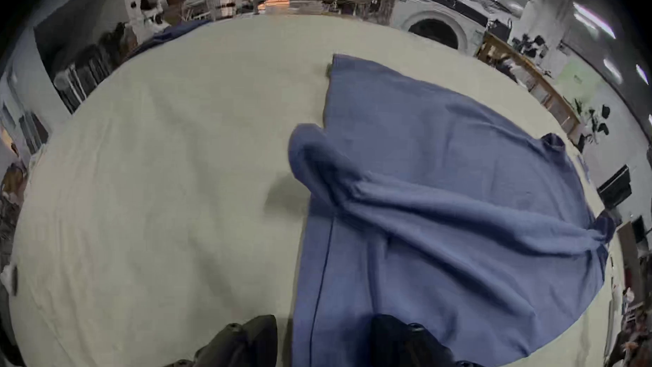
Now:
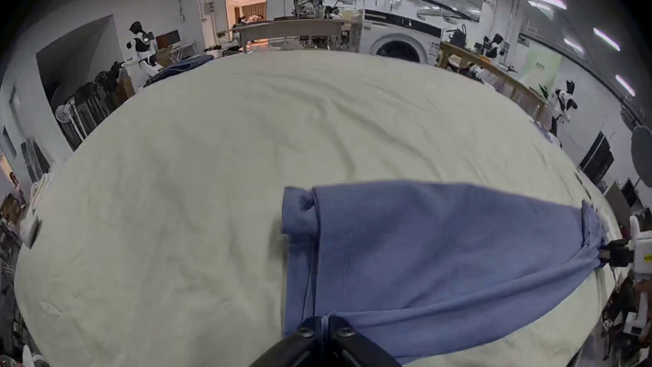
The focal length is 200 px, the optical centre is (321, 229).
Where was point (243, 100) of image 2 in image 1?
[180, 128]
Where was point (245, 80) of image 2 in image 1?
[208, 71]
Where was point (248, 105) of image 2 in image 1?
[182, 144]
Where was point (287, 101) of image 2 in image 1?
[245, 136]
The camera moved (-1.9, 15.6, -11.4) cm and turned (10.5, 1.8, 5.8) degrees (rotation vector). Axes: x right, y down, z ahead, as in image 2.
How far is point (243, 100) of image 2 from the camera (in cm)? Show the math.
Same point in image 1: (180, 128)
Lens distortion: too large to triangulate
Depth by eye ≈ 26.7 cm
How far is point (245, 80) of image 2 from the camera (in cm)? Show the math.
Same point in image 1: (208, 71)
Lens distortion: too large to triangulate
Depth by eye ≈ 33.0 cm
